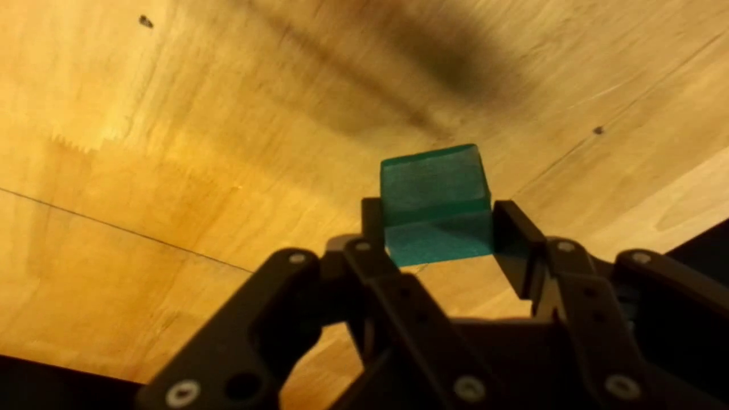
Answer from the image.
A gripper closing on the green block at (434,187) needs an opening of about 1.5 in.
